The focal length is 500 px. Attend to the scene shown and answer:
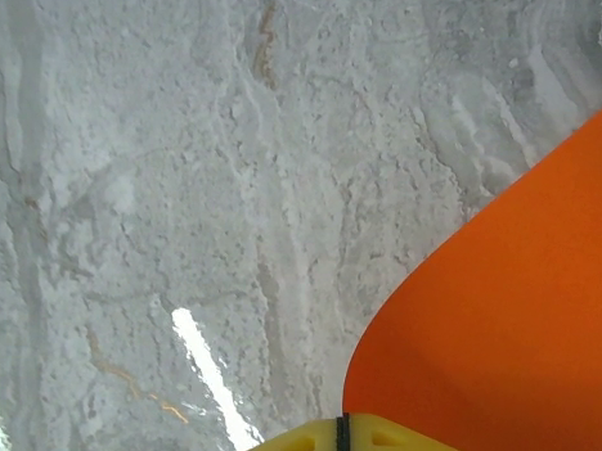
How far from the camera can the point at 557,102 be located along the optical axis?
0.134 m

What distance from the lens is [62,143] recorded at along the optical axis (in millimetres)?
188

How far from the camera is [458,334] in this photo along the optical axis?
11.6cm

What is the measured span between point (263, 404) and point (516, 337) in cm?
6.9

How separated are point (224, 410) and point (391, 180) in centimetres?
8.0

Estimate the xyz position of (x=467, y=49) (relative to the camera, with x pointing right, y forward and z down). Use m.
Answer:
(0.049, 0.147, -0.052)

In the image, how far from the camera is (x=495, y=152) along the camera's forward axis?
136 mm

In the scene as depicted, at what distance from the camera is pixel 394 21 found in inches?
6.23

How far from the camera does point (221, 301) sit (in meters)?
0.149

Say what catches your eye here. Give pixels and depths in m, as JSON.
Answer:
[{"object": "grey marbled tabletop", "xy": [118, 152], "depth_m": 0.178}]

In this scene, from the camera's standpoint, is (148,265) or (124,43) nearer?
(148,265)

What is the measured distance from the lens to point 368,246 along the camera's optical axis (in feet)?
0.459

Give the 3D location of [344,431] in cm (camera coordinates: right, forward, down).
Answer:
(0.7, 8.1, 3.4)

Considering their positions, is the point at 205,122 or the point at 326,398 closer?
the point at 326,398

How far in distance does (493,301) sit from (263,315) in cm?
6.3

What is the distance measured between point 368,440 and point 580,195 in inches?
3.21

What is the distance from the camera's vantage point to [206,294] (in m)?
0.152
